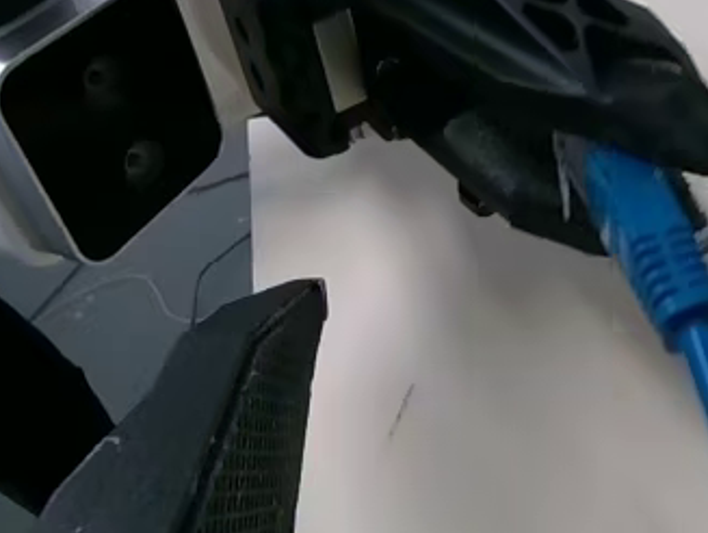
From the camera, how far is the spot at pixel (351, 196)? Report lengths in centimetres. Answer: Depth: 28.8 cm.
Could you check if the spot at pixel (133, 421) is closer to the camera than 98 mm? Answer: Yep
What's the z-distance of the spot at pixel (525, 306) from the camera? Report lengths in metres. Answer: Its depth is about 0.222 m.
